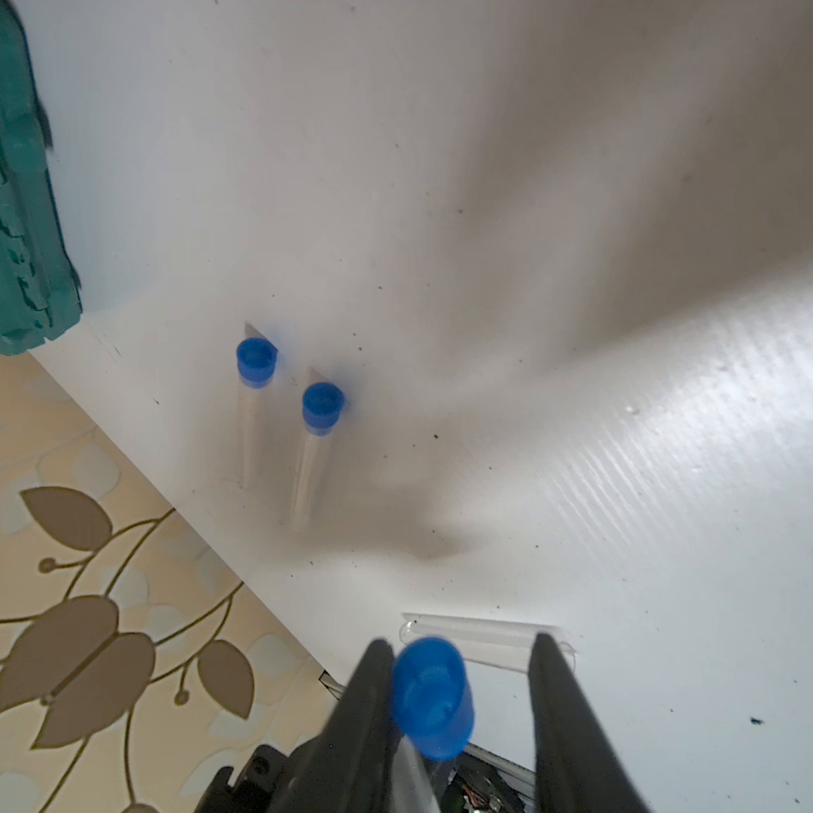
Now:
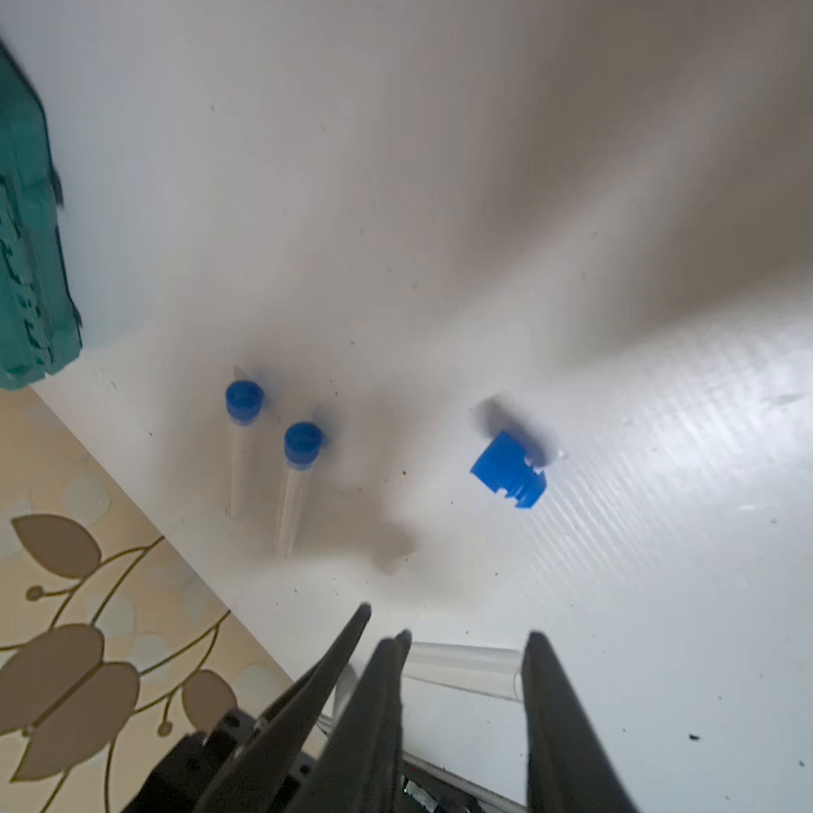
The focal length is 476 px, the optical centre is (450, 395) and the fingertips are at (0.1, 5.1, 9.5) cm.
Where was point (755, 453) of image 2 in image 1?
out of view
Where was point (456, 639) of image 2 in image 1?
[485, 614]
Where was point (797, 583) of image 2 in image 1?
out of view
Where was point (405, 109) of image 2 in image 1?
out of view
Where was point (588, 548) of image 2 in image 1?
[651, 517]
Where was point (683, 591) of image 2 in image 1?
[767, 565]
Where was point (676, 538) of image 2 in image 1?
[766, 504]
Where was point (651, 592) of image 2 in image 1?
[725, 566]
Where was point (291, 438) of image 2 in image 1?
[309, 400]
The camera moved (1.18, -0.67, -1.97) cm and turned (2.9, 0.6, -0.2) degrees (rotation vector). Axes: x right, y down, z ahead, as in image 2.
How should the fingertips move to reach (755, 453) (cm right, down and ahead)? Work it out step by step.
Match in image 1: out of view, so can't triangulate
Depth: about 10.9 cm
Right of the camera = (x - centre x) * depth / focal length = (755 - 450) * 10.9 / 476 = 7.0 cm
Down from the camera = (y - centre y) * depth / focal length = (453 - 395) * 10.9 / 476 = 1.3 cm
Offset = (right, down, depth) - fingertips = (7.0, 1.3, 10.9) - (0.1, 5.1, 9.5) = (6.9, -3.8, 1.4) cm
If I closed now, would that point be between the fingertips? no
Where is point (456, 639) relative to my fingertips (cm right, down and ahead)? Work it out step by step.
Match in image 1: (485, 614)
Lens distortion: small
Corrected for the turn = (485, 614) rotated by (-2.9, -0.6, 0.2) degrees = (480, 644)
Disparity in x = 480 - 456 = 24 px
Pixels from centre = 480 - 450 = 30 px
Depth = (focal length * move right - pixels from centre * move ahead) / disparity = (476 * 1.18 - 30 * (-1.97)) / 24 = (561.68 - (-59.1)) / 24 = 620.78 / 24 = 25.9 cm
Right of the camera: about 0.3 cm
Down from the camera: about 12.4 cm
Offset = (right, down, depth) - fingertips = (0.3, 12.4, 25.9) - (0.1, 5.1, 9.5) = (0.2, 7.3, 16.4) cm
If I closed now, would that point be between the fingertips? no
